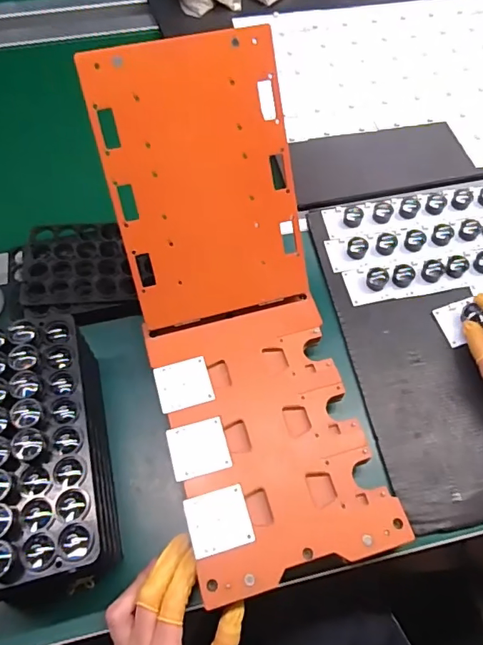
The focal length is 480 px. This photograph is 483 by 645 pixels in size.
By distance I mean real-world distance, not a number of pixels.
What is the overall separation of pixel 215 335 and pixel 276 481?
0.474ft

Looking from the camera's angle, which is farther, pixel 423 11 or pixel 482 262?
pixel 423 11

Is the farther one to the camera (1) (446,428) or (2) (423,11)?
(2) (423,11)

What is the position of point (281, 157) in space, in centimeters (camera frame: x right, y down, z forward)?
(3.6, -14.6, 42.8)

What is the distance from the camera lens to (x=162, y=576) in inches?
14.86

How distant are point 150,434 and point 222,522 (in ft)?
0.381

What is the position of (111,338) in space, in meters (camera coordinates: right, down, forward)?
(-0.132, 0.016, 0.492)

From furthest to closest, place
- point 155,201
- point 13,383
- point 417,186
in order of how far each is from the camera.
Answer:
point 417,186, point 155,201, point 13,383

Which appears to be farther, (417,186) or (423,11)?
(423,11)

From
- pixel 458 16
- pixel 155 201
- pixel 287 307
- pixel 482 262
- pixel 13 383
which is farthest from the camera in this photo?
pixel 458 16

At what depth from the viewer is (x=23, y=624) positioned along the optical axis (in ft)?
1.251

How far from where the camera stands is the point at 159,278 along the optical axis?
0.438m

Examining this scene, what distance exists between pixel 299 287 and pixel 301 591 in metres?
0.320

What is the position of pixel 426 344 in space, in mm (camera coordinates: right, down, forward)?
(188, 22, 492)

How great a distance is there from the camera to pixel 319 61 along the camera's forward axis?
0.687 meters

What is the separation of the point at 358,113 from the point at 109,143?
1.249 feet

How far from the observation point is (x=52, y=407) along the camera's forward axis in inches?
14.53

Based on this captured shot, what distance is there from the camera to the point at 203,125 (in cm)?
40.6

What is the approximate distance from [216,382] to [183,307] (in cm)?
7.7

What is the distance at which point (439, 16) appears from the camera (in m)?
0.740

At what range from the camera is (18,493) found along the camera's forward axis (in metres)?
0.336

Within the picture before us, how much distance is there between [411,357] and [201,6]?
63.7cm

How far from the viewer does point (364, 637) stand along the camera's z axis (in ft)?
1.618
